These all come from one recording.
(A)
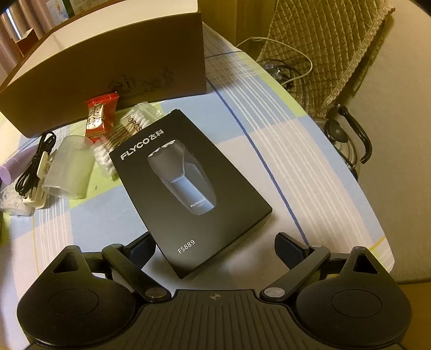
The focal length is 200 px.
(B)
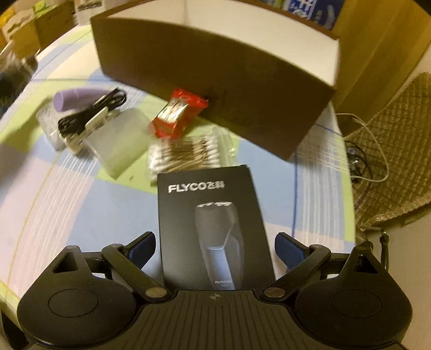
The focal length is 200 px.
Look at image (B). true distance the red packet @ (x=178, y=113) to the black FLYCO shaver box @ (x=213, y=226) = 13.6 centimetres.
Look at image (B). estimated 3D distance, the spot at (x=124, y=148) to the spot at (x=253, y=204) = 14.7 centimetres.
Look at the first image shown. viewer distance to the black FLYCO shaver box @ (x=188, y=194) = 13.2 centimetres.
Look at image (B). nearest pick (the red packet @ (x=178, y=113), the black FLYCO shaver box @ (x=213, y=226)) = The black FLYCO shaver box.
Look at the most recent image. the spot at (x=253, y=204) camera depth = 15.4 centimetres.
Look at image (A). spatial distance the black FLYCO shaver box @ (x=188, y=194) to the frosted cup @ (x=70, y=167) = 16.2 centimetres.
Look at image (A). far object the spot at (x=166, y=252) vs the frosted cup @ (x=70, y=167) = The frosted cup @ (x=70, y=167).
